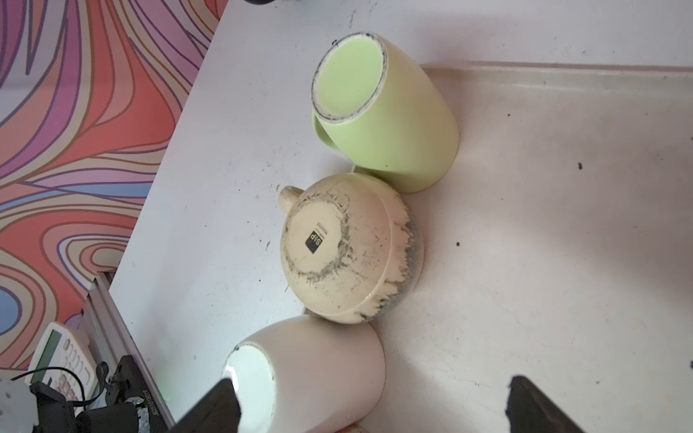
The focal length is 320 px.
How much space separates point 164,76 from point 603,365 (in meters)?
0.696

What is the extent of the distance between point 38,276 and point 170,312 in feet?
0.963

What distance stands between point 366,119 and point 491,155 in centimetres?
11.2

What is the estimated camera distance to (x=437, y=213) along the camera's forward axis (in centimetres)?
25.3

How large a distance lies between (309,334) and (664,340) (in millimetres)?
205

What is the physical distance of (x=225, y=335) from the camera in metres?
0.379

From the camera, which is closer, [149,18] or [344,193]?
[344,193]

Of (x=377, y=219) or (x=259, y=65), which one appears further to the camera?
(x=259, y=65)

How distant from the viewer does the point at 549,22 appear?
0.761 ft

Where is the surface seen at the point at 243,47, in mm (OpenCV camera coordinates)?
(-154, -239, 488)

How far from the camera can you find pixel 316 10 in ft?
1.319

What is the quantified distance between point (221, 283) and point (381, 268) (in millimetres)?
276

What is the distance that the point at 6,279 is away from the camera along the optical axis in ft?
1.766

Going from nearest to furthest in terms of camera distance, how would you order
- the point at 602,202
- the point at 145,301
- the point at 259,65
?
the point at 602,202 → the point at 259,65 → the point at 145,301

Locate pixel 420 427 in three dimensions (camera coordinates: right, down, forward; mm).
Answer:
(54, 143, 229)

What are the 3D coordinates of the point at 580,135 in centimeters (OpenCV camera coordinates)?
(15.8, -5.1, 20.3)

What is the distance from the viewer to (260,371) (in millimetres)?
191

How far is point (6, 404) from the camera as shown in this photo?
312 millimetres

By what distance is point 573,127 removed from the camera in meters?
0.207

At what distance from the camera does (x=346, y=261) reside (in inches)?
7.48

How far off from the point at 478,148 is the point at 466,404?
174 millimetres

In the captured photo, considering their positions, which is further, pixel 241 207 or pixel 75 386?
pixel 75 386

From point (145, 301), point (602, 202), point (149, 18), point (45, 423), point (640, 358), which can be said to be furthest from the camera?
point (149, 18)
